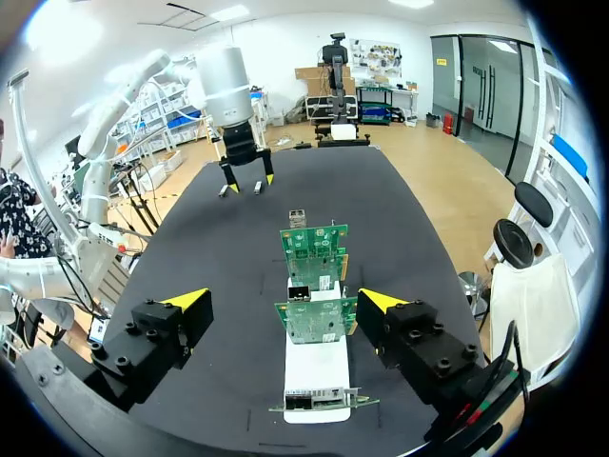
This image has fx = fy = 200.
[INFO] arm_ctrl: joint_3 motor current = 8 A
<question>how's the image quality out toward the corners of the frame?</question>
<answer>The corners go dark, with a wide fisheye-style distortion bending the edges.</answer>
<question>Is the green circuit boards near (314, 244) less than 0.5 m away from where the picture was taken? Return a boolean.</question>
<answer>True</answer>
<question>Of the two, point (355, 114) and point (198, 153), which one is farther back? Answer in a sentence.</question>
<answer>Given point (355, 114) and point (198, 153), the farther one from the lens is point (198, 153).</answer>
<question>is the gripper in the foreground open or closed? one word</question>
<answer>Open</answer>
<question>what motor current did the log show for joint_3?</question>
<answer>8 A</answer>
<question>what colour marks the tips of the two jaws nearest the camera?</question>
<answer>bright yellow</answer>
